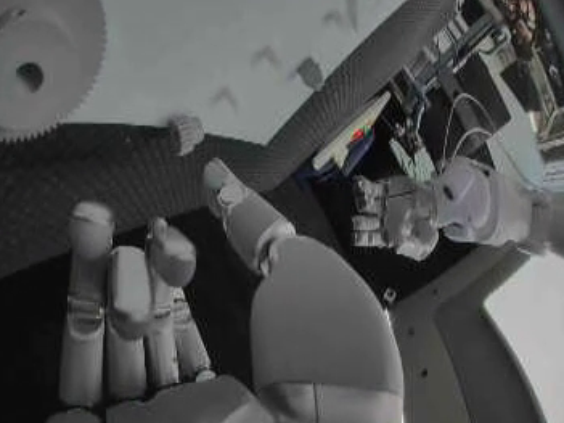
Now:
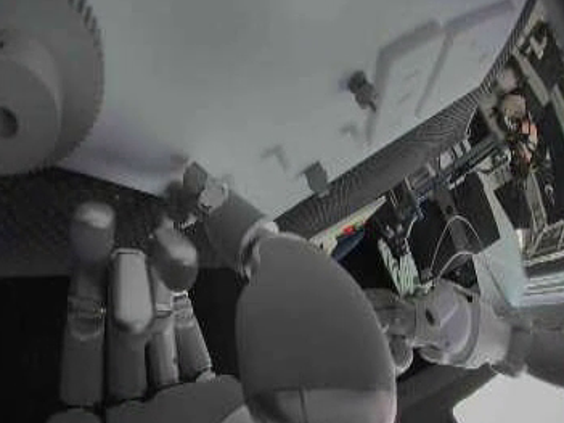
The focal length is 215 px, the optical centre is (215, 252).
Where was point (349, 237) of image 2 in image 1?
[359, 142]
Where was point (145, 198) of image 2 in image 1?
[151, 134]
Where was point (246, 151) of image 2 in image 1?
[238, 62]
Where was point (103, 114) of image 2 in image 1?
[104, 61]
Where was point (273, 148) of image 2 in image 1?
[263, 51]
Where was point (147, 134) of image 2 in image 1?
[145, 68]
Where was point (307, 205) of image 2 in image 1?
[309, 109]
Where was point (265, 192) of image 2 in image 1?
[265, 101]
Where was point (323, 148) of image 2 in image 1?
[311, 41]
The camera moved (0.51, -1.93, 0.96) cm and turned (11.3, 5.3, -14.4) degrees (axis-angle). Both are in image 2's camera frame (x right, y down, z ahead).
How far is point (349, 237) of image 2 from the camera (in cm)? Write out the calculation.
Same point in image 1: (359, 142)
Lens distortion: too large to triangulate
Estimated depth ~ 153.4 cm
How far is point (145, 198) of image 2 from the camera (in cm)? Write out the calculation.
Same point in image 1: (151, 134)
Lens distortion: too large to triangulate
Estimated depth ~ 14.2 cm
